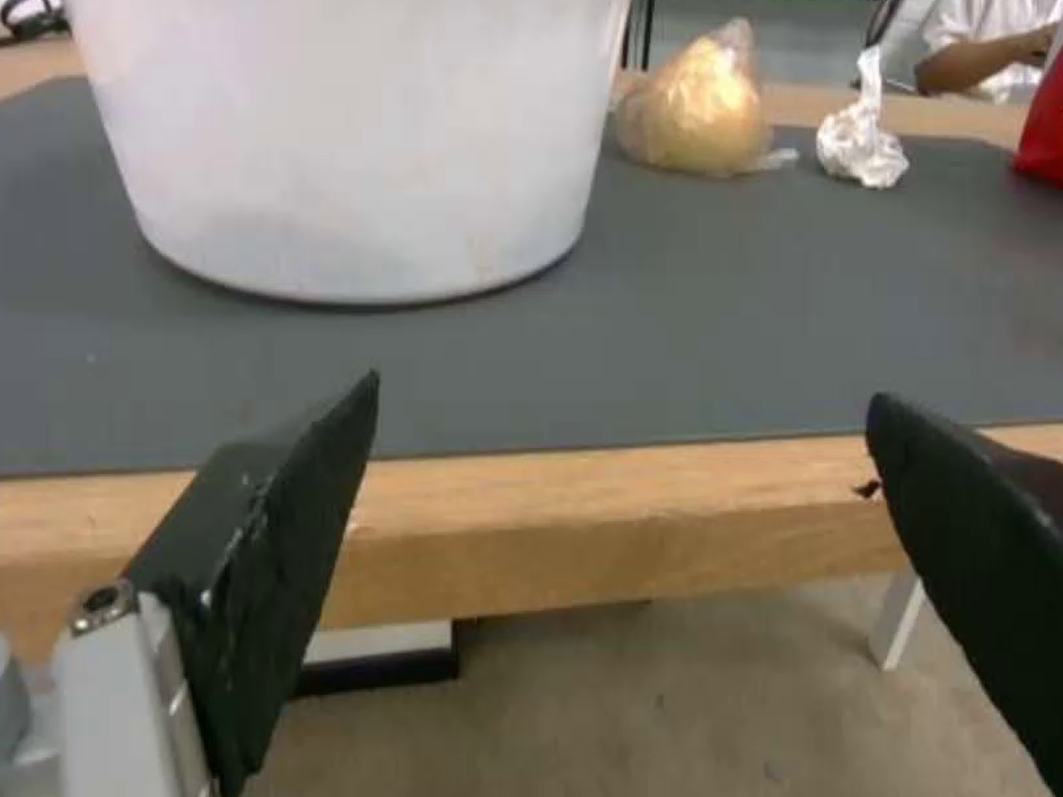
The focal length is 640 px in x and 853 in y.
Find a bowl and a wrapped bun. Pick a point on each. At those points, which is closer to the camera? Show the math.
Bowl: pixel (350, 110), depth ~ 18.4 cm
Wrapped bun: pixel (694, 112), depth ~ 38.4 cm
Compare the depths: 18.4 < 38.4
Closer to the camera: bowl
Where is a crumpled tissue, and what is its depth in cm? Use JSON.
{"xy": [862, 141], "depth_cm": 41.9}
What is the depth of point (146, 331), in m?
0.198
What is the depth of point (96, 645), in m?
0.068
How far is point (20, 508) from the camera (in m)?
0.141
